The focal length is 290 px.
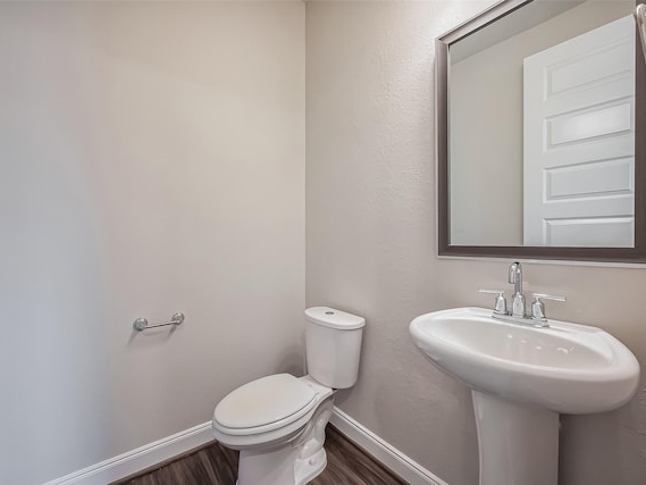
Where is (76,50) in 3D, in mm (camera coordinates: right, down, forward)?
(-995, -774, 1110)

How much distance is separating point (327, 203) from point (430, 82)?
767 millimetres

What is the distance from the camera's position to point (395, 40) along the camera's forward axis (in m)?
1.29

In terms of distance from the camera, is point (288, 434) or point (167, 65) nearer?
point (288, 434)

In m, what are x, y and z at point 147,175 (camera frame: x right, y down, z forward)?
(-0.82, -0.31, 1.29)

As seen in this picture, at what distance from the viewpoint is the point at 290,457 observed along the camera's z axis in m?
1.22

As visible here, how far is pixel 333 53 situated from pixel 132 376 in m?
1.94

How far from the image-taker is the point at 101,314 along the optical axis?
119 cm

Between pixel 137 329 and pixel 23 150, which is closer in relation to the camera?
pixel 23 150

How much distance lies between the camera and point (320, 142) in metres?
1.70

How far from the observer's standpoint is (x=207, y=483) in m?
1.25

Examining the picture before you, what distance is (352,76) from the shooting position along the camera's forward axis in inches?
58.8

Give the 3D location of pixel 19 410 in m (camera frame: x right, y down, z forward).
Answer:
(-1.16, 0.64, 1.04)

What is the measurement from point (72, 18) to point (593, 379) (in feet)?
6.47

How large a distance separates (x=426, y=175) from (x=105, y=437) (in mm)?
1791

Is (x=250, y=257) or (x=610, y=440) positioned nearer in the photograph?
(x=610, y=440)

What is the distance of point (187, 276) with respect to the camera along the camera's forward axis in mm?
1410

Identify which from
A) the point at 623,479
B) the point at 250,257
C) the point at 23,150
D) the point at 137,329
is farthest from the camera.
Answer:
the point at 250,257

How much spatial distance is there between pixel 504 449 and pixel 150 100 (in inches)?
72.6

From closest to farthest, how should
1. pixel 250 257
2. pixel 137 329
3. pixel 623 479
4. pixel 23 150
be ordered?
pixel 623 479 < pixel 23 150 < pixel 137 329 < pixel 250 257

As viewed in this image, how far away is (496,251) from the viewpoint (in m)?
1.02

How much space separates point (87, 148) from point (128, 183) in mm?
192

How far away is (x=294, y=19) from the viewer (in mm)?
1754
